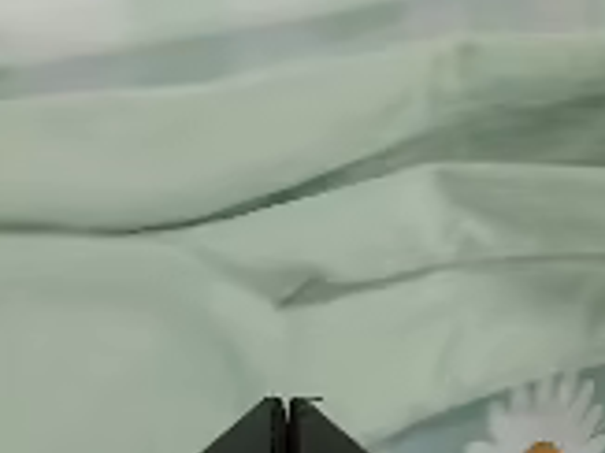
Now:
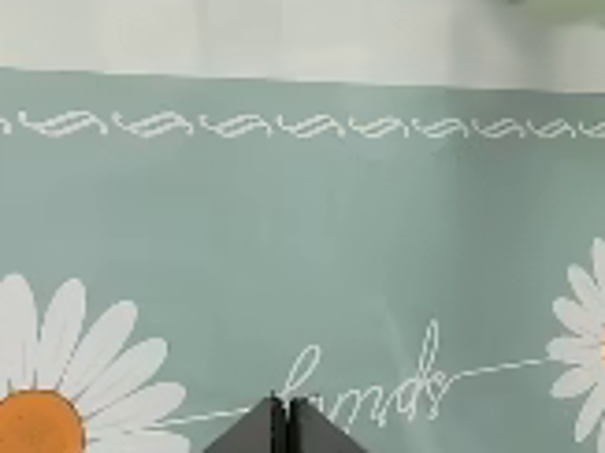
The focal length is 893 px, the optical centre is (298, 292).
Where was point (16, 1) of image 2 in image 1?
out of view
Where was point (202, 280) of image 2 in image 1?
out of view
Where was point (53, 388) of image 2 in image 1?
out of view
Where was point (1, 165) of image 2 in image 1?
out of view
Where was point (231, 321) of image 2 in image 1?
out of view
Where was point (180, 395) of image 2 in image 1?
out of view
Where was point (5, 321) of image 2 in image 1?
out of view
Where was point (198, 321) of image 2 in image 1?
out of view
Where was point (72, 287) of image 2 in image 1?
out of view
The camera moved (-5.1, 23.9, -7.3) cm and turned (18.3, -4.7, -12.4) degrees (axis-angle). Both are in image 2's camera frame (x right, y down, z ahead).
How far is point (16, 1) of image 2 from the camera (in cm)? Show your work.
In image 1: out of view, so can't triangulate
Depth ≈ 30.8 cm
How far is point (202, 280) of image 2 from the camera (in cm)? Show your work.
In image 1: out of view, so can't triangulate
Depth ≈ 34.5 cm
